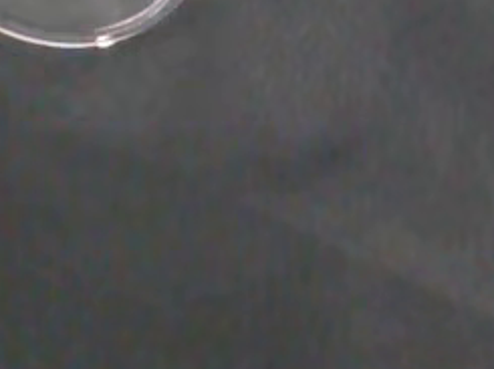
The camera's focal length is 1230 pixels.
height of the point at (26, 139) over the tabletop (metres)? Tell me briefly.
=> It's 0.000 m up.
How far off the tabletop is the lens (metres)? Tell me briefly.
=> The camera is at 0.243 m.
